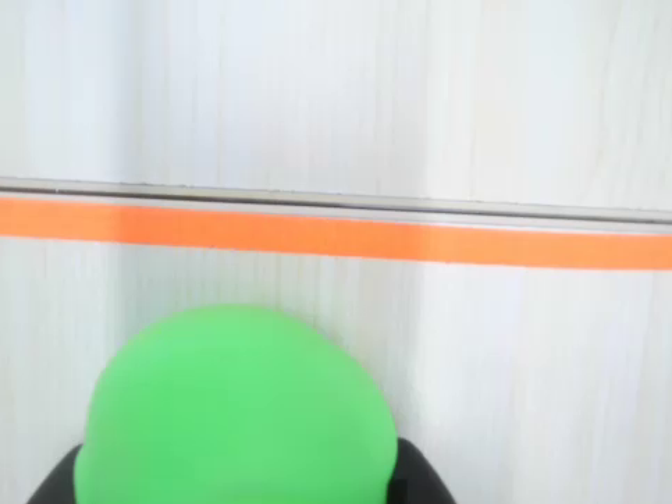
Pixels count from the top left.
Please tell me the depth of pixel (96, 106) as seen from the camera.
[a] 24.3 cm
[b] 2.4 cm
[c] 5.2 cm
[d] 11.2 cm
[d] 11.2 cm

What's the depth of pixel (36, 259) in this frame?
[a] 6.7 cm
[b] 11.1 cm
[b] 11.1 cm

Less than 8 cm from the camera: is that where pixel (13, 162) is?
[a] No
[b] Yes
[a] No

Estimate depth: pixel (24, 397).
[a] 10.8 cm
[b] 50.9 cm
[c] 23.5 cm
[a] 10.8 cm

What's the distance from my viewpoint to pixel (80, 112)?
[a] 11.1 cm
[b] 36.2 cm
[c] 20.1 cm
[a] 11.1 cm

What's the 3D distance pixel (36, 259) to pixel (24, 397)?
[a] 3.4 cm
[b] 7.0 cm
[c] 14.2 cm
[a] 3.4 cm

